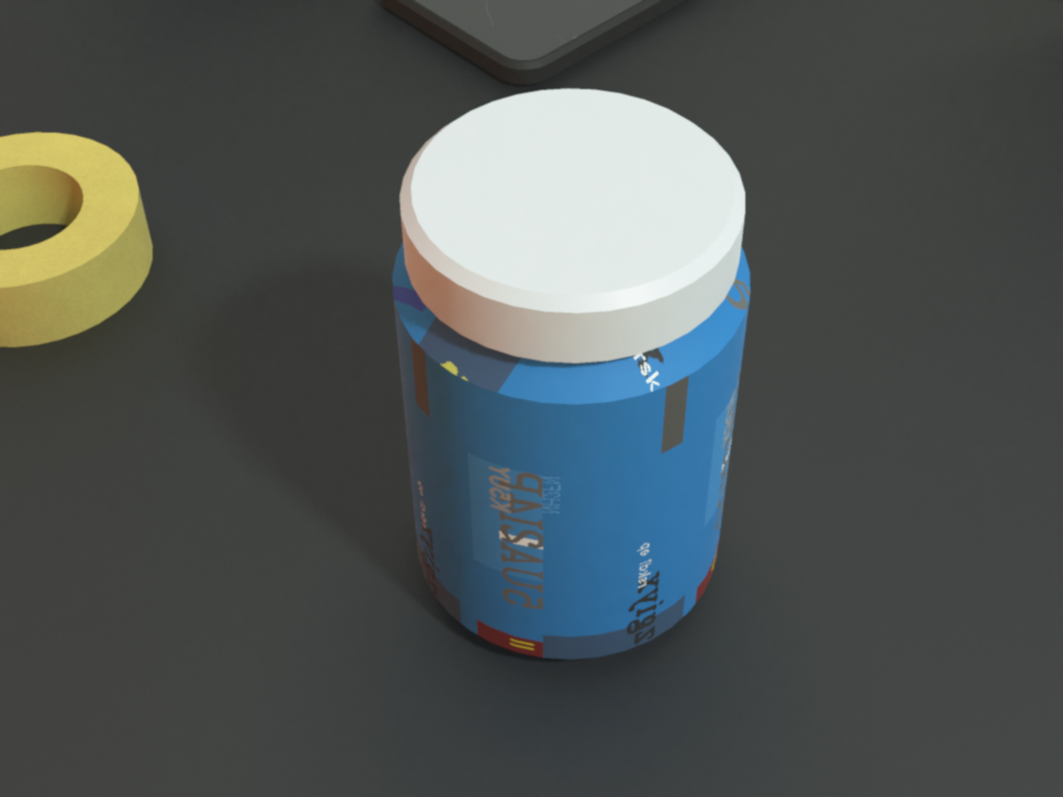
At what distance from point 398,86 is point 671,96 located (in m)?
0.08

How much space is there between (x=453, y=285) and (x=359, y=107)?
205mm

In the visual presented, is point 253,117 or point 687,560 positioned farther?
point 253,117

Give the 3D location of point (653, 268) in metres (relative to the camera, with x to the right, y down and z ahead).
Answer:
(0.019, -0.020, 0.249)

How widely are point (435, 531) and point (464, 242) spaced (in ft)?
0.23

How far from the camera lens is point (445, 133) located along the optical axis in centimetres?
27.3

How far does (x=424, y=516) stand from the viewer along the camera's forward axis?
11.99 inches

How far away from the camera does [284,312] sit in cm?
38.6

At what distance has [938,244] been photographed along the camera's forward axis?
1.318ft

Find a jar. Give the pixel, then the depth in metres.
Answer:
(570,366), 0.257 metres

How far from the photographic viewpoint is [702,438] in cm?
27.8

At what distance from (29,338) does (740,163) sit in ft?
0.62

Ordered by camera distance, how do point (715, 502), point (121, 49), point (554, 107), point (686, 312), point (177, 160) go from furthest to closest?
point (121, 49), point (177, 160), point (715, 502), point (554, 107), point (686, 312)

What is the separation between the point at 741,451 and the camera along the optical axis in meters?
0.35

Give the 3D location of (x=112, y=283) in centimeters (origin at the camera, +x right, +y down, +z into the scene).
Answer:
(-10.1, -2.8, 38.1)

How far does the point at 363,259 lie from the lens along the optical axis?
399mm

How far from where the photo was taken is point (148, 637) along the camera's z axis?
32.1 centimetres

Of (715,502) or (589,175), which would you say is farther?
(715,502)
